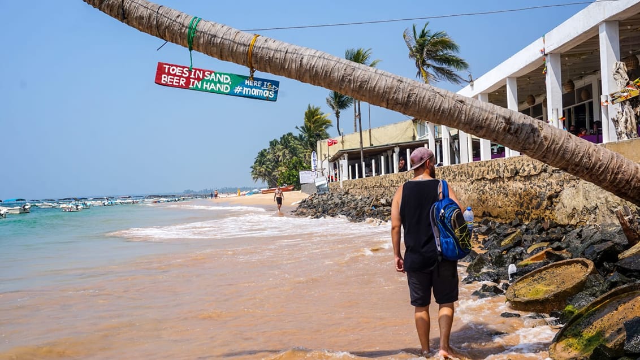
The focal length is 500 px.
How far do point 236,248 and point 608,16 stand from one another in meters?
10.2

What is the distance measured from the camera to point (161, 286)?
346 inches

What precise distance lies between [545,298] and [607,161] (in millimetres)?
1672

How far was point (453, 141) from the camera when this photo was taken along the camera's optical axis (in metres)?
27.2

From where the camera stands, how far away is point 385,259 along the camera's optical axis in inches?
385

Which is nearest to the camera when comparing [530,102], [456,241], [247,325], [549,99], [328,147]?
[456,241]

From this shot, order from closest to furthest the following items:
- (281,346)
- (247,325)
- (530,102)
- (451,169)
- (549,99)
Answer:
(281,346)
(247,325)
(549,99)
(451,169)
(530,102)

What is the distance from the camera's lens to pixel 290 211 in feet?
120

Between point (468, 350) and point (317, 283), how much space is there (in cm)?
387

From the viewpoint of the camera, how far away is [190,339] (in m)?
5.53

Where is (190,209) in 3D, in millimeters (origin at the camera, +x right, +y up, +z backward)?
(-15089, -3500, -58938)

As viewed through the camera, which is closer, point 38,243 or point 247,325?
point 247,325

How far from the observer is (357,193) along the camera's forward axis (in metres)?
34.6

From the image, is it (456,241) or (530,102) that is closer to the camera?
(456,241)

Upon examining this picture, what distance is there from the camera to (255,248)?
13555mm

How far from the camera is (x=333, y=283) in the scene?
316 inches

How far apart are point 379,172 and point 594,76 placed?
29.6 metres

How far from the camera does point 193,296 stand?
7777 millimetres

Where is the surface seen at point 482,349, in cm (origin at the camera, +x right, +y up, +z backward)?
(144, -151, -448)

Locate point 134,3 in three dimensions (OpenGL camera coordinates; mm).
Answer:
(-1551, 1478, -4227)

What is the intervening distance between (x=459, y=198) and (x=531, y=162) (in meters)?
4.71

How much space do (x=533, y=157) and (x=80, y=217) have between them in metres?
51.7
